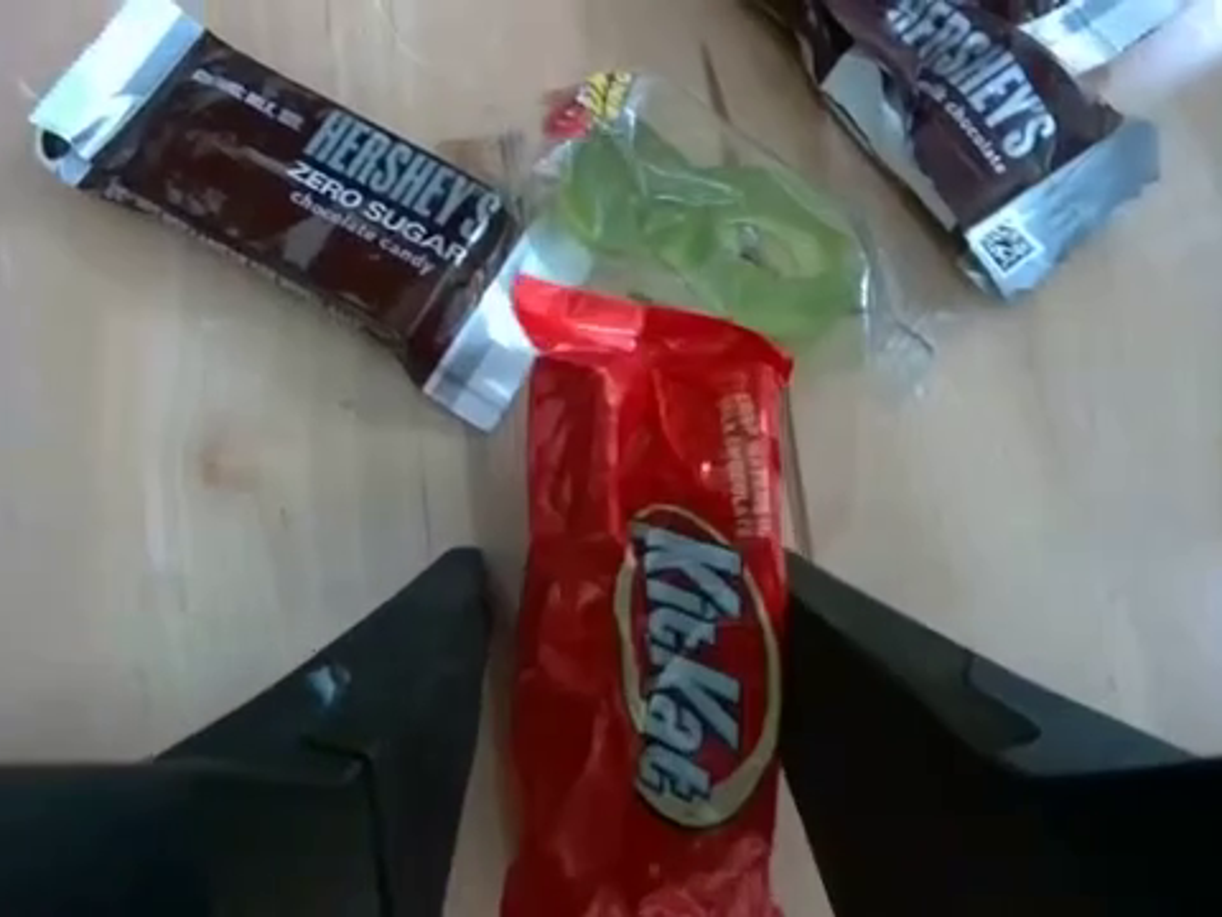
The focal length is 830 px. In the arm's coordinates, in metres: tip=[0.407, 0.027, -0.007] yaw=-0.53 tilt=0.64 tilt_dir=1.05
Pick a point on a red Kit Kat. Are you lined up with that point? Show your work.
Red Kit Kat: at (668, 612)
Where the gripper would land if it went straight down: (637, 593)
Gap right in the image ≈ 0.002 m
Gap up in the image ≈ -0.005 m
Image right, in the arm's axes = (cos(yaw), sin(yaw)) = (cos(-0.53), sin(-0.53)) = (0.863, -0.506)
Image up, in the arm's axes = (-sin(yaw), cos(yaw)) = (0.506, 0.863)
Move = gap right × image right + gap up × image up = 0.002 × (0.863, -0.506) + (-0.005) × (0.506, 0.863) = (-0.001, -0.005) m
Goal = tip + move = (0.407, 0.027) + (-0.001, -0.005) = (0.406, 0.022) m
Length of the move = √((-0.001)² + (-0.005)²) = 0.005 m
Lined up (within 0.02 m)? 0.005 < 0.02, so yes
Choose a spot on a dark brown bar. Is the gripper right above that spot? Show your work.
Dark brown bar: at (294, 205)
Where the gripper would land if it went straight down: (637, 593)
Gap right in the image ≈ -0.047 m
Gap up in the image ≈ 0.051 m
Image right, in the arm's axes = (cos(yaw), sin(yaw)) = (cos(-0.53), sin(-0.53)) = (0.863, -0.506)
Image up, in the arm's axes = (-sin(yaw), cos(yaw)) = (0.506, 0.863)
Move = gap right × image right + gap up × image up = -0.047 × (0.863, -0.506) + 0.051 × (0.506, 0.863) = (-0.015, 0.068) m
Goal = tip + move = (0.407, 0.027) + (-0.015, 0.068) = (0.392, 0.095) m
Length of the move = √((-0.015)² + 0.068²) = 0.070 m
Lined up (within 0.02 m)? 0.070 ≥ 0.02, so no
